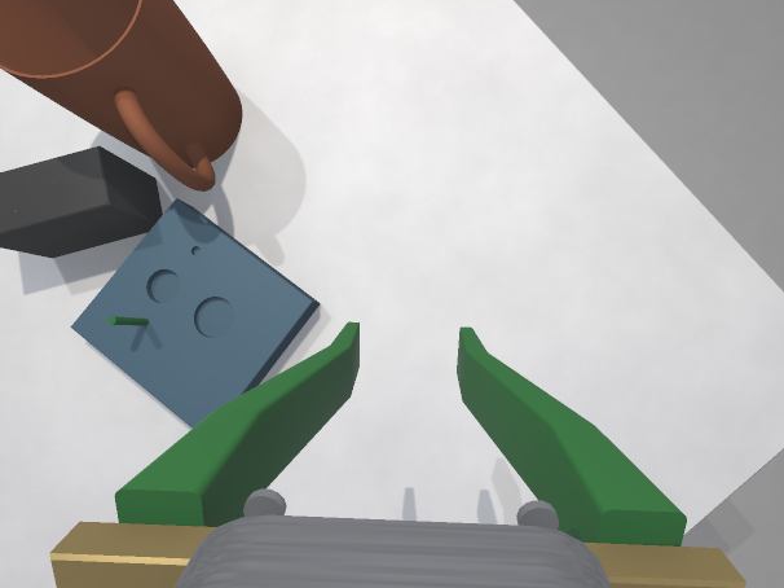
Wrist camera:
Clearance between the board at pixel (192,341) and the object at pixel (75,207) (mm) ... 6
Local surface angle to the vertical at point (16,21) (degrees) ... 0
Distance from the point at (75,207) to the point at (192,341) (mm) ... 97
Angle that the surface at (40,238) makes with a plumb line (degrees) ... 0
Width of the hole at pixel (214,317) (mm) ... 25
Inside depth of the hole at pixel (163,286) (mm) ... 5
